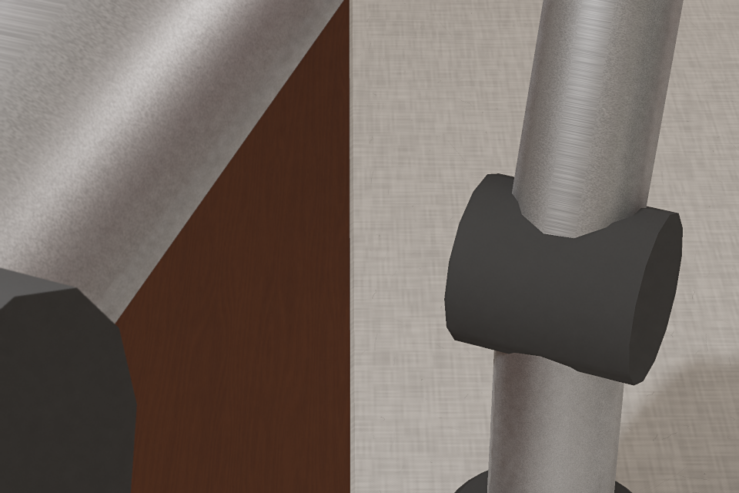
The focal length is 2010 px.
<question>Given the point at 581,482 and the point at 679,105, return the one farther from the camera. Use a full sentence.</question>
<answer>Of the point at 581,482 and the point at 679,105, the one with the larger depth is the point at 679,105.</answer>
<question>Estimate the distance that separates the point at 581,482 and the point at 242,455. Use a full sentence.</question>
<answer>The point at 581,482 and the point at 242,455 are 1.28 m apart.</answer>
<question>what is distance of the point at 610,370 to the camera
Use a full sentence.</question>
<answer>Measured from the camera, the point at 610,370 is 0.74 m away.</answer>
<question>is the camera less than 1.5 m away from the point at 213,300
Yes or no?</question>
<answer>No</answer>
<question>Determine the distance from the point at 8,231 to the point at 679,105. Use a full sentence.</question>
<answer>The distance from the point at 8,231 to the point at 679,105 is 0.97 m.</answer>
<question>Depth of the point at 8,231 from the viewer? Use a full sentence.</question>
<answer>Looking through the camera, the point at 8,231 is about 0.27 m away.</answer>
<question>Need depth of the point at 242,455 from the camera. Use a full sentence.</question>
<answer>The camera is separated from the point at 242,455 by 2.04 m.</answer>
